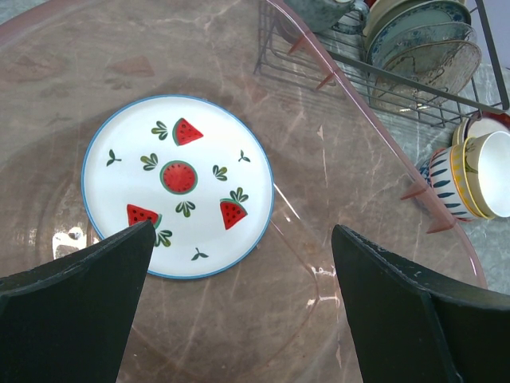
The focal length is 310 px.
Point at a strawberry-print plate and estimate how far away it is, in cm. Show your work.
Location: (172, 161)
Edges: (100, 128), (257, 241)
Apparent size = √((257 - 100)² + (241 - 128)²) = 193 px
Physical size ≈ 20.8 cm
Depth = focal length × physical size / apparent size = 310 × 20.8 / 193 = 33.4 cm
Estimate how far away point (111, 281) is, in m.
0.108
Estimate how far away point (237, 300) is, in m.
0.348
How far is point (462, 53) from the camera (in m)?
0.446
